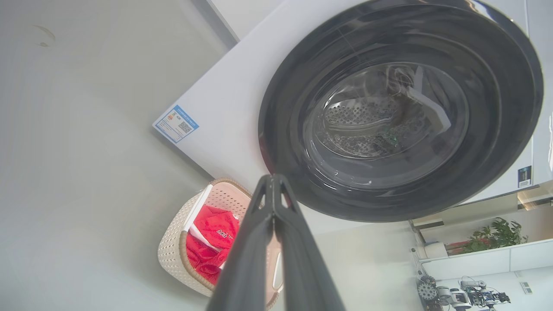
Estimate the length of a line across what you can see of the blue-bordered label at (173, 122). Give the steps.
Real size ≈ 6.7 cm
Edge pixels: (166, 115), (186, 135)
Apparent size = √((186 - 166)² + (135 - 115)²) = 28 px
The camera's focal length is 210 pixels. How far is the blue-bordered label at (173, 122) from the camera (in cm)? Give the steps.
Distance from the camera = focal length × real size / apparent size = 210 × 6.7 / 28 = 50.2 cm
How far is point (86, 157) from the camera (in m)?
0.43
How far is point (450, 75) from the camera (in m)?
0.33
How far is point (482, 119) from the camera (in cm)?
34.8
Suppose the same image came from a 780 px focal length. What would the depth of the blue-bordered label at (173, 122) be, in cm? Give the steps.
Distance from the camera = focal length × real size / apparent size = 780 × 6.7 / 28 = 186.6 cm
